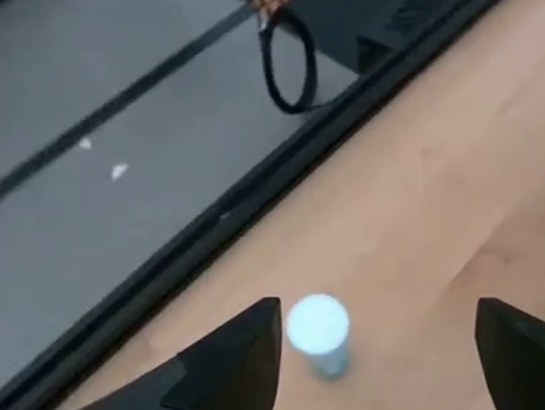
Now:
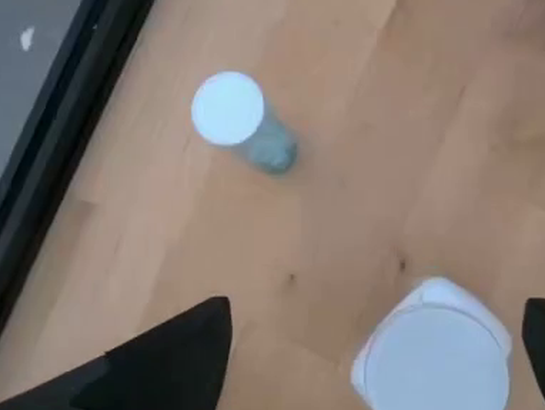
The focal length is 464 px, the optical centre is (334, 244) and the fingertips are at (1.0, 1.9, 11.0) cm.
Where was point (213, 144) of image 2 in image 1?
[294, 348]
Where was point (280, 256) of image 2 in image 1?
out of view
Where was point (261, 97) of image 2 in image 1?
[346, 327]
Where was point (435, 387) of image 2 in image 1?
out of view
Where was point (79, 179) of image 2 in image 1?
[150, 328]
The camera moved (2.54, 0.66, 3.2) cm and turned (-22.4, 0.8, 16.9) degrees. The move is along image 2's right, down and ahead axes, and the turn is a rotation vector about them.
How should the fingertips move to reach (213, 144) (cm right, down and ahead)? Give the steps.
In image 1: (294, 348)
Lens distortion: small
Corrected for the turn = (294, 348) rotated by (22.4, -0.8, -16.9) degrees = (293, 175)
Parallax in x = 293 − 213 = 80 px
Pixels from centre = 293 − 334 = -41 px
Depth = (focal length × move right − pixels from centre × move ahead) / parallax = (464 × 2.54 − (-41) × 3.2) / 80 = (1178.56 − (-131.2)) / 80 = 1309.76 / 80 = 16.4 cm
Right of the camera = (x − centre x) × depth / focal length = (213 − 334) × 16.4 / 464 = -4.3 cm
Down from the camera = (y − centre y) × depth / focal length = (144 − 244) × 16.4 / 464 = -3.5 cm
Offset = (right, down, depth) − fingertips = (-4.3, -3.5, 16.4) − (1.0, 1.9, 11.0) = (-5.3, -5.4, 5.4) cm
Between the fingers? no
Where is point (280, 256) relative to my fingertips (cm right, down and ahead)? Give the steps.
In image 1: out of view, so can't triangulate
Depth by eye ≈ 21.5 cm
Right of the camera = (x − centre x) × depth / focal length = (280 − 334) × 21.5 / 464 = -2.5 cm
Down from the camera = (y − centre y) × depth / focal length = (256 − 244) × 21.5 / 464 = 0.6 cm
Offset = (right, down, depth) − fingertips = (-2.5, 0.6, 21.5) − (1.0, 1.9, 11.0) = (-3.5, -1.3, 10.5) cm
Between the fingers? no
